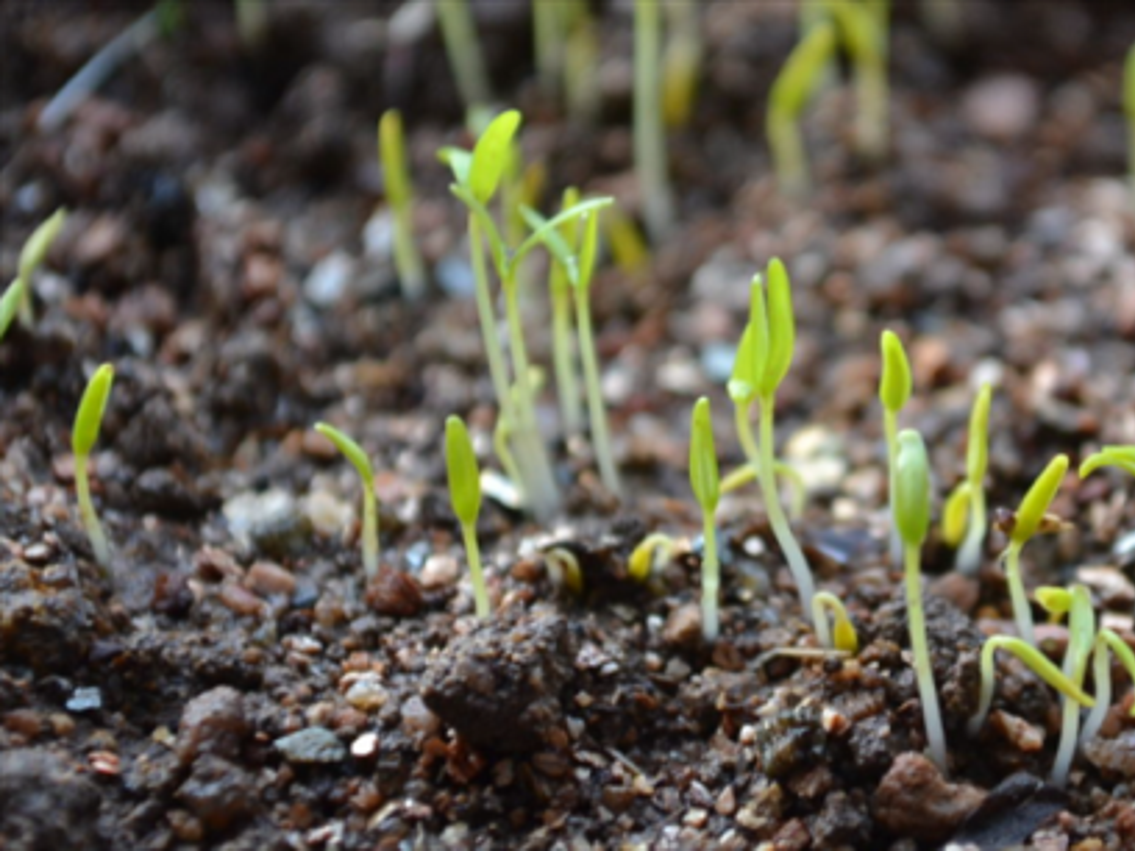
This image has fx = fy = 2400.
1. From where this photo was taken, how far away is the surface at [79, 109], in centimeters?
Somewhere near 22.4 centimeters.
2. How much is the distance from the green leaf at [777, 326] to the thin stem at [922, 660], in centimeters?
That's roughly 2.5 centimeters.
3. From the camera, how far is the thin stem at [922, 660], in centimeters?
I'd estimate 16.8 centimeters.
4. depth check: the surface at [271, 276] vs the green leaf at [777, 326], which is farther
The surface at [271, 276] is further.
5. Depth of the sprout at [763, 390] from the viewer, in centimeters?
It's about 16.8 centimeters away.
